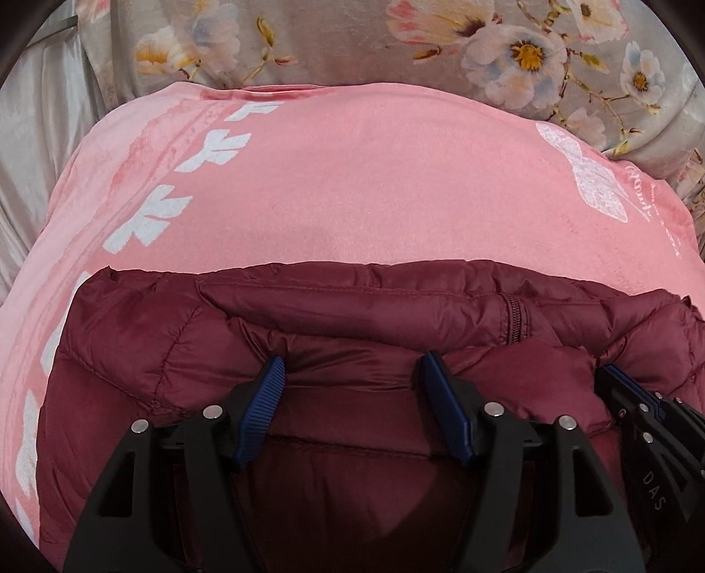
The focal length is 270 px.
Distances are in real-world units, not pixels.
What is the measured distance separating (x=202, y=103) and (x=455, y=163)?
471 millimetres

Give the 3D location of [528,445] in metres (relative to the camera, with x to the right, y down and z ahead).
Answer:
(0.051, 0.046, 0.056)

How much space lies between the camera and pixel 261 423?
3.08 inches

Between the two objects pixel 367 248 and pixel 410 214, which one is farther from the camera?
pixel 410 214

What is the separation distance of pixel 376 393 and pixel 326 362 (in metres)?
0.025

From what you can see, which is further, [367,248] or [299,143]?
[299,143]

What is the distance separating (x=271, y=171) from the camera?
0.272m

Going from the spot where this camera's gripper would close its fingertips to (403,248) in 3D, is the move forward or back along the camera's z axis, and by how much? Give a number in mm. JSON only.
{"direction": "forward", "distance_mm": 68}

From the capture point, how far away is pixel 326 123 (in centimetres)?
33.1

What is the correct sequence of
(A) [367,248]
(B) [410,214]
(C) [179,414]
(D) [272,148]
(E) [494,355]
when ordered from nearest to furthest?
(C) [179,414], (E) [494,355], (A) [367,248], (B) [410,214], (D) [272,148]

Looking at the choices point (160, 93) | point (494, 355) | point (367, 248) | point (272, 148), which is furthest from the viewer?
point (160, 93)

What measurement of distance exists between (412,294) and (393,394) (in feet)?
0.153

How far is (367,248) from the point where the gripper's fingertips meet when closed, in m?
0.093

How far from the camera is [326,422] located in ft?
0.298

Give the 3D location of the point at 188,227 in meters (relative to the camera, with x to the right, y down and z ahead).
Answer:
(-0.155, -0.055, 0.219)

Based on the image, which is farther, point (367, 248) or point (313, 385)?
point (367, 248)

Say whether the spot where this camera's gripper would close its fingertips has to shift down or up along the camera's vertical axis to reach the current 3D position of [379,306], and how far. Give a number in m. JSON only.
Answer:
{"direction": "up", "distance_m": 0.026}

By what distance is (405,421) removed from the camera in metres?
0.090

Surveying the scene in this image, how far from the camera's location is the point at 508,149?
0.288 metres

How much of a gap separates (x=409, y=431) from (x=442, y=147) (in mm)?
312

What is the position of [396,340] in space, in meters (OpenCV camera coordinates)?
(0.019, 0.024, 0.115)

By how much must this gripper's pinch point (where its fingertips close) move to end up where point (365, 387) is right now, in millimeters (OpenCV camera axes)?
(6, 6, -27)

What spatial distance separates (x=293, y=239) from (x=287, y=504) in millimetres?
178

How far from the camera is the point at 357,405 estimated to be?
0.097m

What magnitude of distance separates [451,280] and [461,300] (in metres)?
0.017

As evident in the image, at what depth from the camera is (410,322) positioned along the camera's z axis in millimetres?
115

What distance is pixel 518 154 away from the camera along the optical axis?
0.284 meters
